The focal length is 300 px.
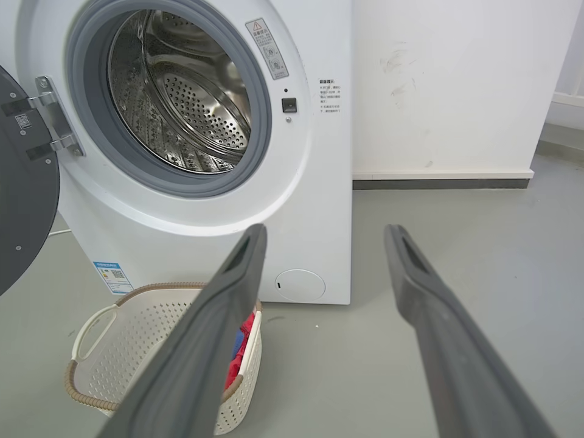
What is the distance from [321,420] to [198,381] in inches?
22.55

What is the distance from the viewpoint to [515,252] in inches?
31.41

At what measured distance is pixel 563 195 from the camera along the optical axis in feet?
3.234

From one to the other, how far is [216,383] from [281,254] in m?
0.557

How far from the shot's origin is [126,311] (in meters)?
0.625

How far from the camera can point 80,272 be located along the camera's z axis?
3.125 feet

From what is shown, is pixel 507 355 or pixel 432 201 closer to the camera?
pixel 507 355

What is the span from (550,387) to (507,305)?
195 mm

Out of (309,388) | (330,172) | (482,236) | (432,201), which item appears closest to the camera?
(330,172)

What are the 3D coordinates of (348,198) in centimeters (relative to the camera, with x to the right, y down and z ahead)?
(9.8, -3.7, 52.3)

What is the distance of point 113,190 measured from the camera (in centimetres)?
62.3

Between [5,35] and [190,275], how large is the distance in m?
0.517

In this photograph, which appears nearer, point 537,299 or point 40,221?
point 40,221

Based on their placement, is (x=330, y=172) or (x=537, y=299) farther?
(x=537, y=299)

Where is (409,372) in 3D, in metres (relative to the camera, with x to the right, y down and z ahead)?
(0.231, 0.304, 0.575)

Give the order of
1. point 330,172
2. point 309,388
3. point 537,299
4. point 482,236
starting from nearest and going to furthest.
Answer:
point 330,172 < point 309,388 < point 537,299 < point 482,236

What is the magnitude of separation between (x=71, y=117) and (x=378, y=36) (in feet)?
2.643

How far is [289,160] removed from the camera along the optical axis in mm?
519

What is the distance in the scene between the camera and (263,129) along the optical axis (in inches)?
19.56

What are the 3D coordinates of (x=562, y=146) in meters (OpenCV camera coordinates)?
(1.180, -0.319, 1.187)

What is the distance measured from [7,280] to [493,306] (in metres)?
0.963

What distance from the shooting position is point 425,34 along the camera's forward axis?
843 millimetres

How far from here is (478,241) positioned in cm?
85.1
